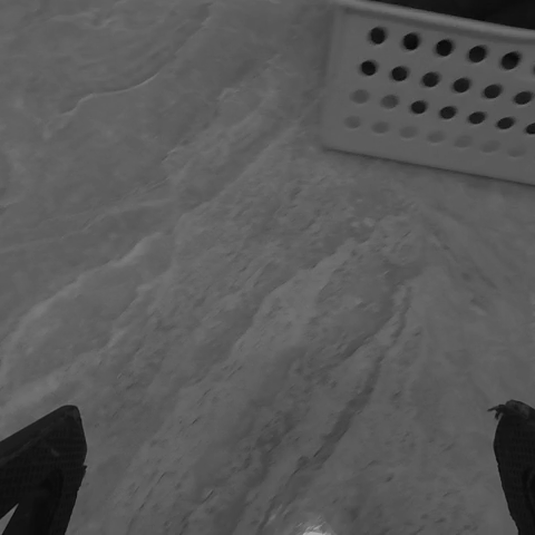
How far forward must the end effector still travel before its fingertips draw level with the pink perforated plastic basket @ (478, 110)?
approximately 6.1 inches

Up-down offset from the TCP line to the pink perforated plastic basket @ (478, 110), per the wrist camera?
2.0 inches up

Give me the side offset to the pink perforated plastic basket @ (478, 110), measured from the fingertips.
3.7 inches to the right

